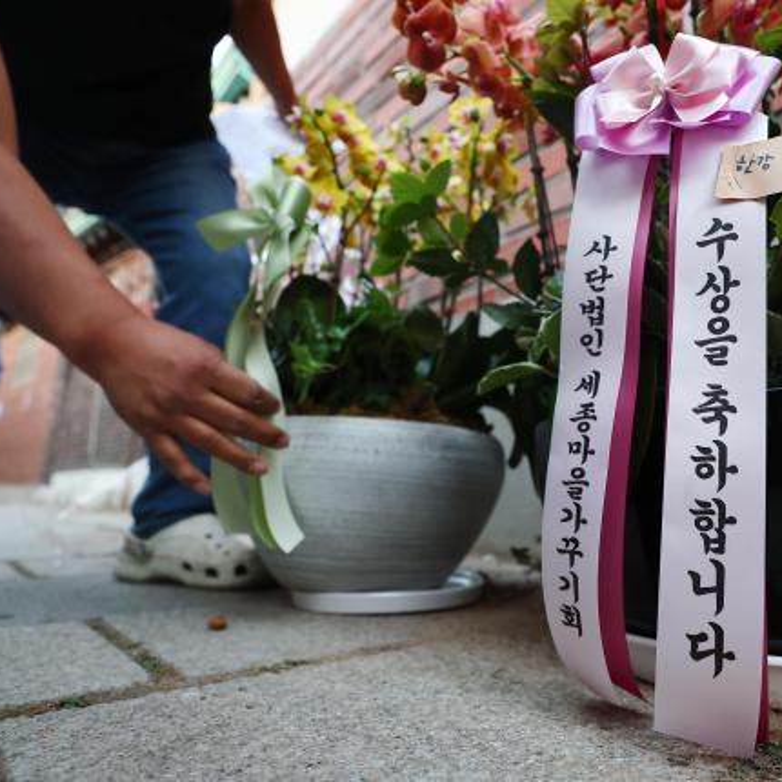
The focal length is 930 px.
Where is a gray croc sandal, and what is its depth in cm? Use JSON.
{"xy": [193, 557], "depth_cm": 127.7}
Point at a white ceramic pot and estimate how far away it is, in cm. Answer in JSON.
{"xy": [384, 502], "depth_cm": 103.3}
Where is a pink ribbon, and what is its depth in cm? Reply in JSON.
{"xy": [602, 204], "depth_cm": 72.2}
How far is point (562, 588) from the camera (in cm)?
69.9
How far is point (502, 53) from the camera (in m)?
0.93
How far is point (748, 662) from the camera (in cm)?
59.6
